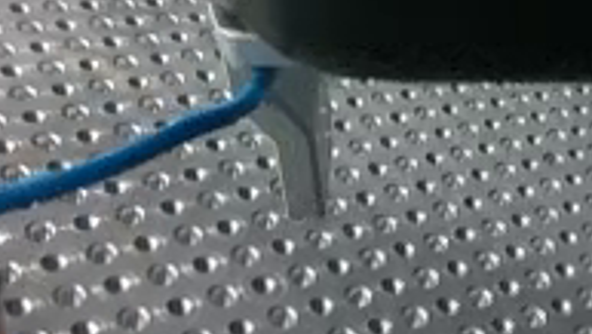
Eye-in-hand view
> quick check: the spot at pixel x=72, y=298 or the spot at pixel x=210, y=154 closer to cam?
spot at pixel x=72, y=298
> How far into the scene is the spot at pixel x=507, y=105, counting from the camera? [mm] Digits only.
427
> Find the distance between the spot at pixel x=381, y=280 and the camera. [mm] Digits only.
321
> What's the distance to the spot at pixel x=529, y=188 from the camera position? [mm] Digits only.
380
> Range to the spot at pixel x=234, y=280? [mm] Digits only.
307
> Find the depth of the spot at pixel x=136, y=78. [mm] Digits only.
382
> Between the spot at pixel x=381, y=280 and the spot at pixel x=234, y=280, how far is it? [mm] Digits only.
51
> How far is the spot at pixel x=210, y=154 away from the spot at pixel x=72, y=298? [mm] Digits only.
83
